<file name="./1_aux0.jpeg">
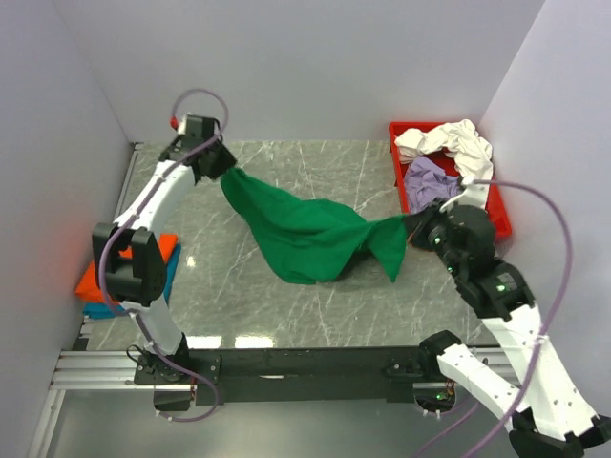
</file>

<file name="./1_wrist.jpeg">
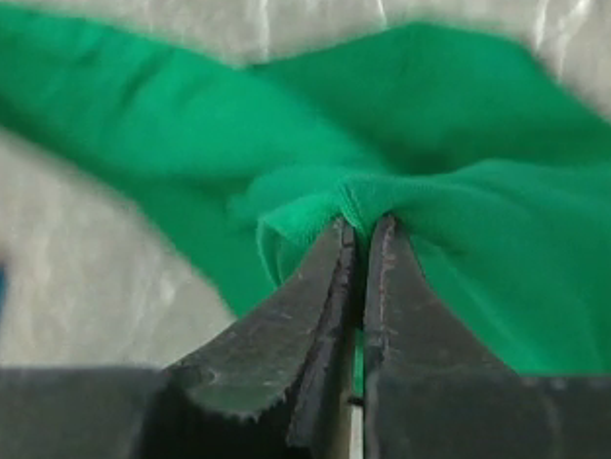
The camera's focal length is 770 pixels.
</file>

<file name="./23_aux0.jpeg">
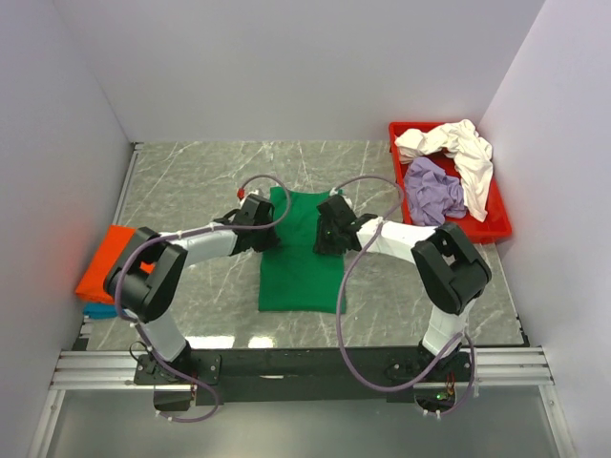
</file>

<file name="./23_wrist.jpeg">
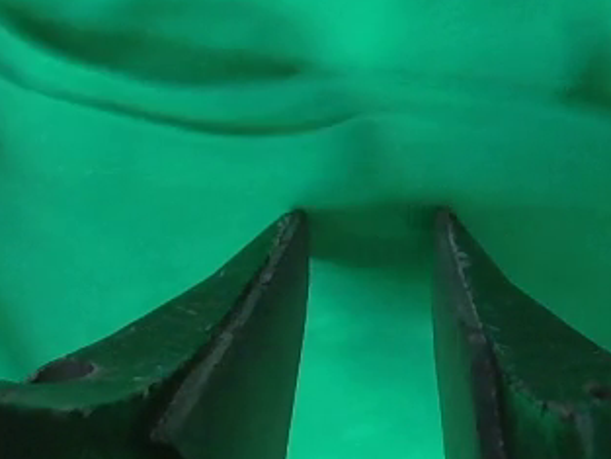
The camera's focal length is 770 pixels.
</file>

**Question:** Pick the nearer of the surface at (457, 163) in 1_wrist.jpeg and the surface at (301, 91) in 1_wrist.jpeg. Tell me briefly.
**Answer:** Should be the surface at (457, 163) in 1_wrist.jpeg.

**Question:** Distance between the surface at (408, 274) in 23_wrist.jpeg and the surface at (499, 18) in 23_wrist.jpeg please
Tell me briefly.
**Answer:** Around 6 centimetres.

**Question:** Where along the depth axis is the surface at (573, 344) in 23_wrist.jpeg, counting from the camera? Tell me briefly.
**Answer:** Maybe 8 centimetres.

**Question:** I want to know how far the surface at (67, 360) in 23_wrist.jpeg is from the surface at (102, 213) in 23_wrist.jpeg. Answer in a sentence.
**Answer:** It's about 11 centimetres.

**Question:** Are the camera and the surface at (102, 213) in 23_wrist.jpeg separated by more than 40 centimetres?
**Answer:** no

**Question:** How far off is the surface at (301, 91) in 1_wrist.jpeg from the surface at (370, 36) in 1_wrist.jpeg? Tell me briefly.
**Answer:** Around 7 centimetres, point to point.

